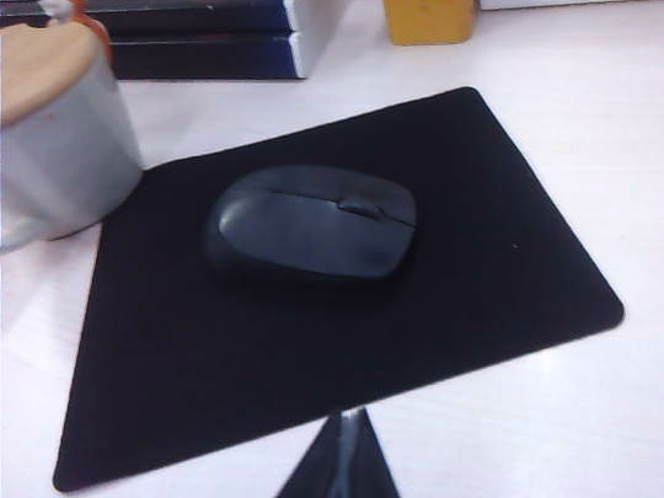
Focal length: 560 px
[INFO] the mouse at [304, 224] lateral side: left
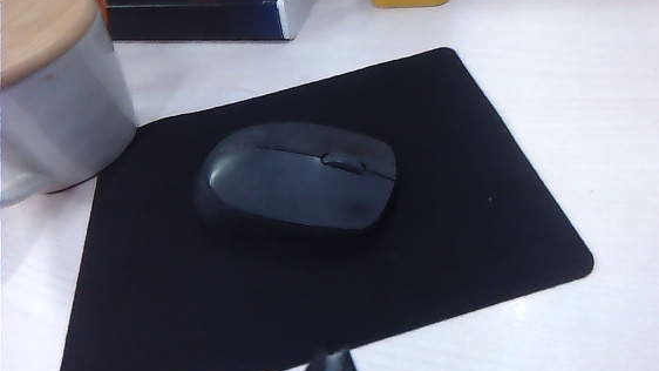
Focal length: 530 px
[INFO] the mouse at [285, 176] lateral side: left
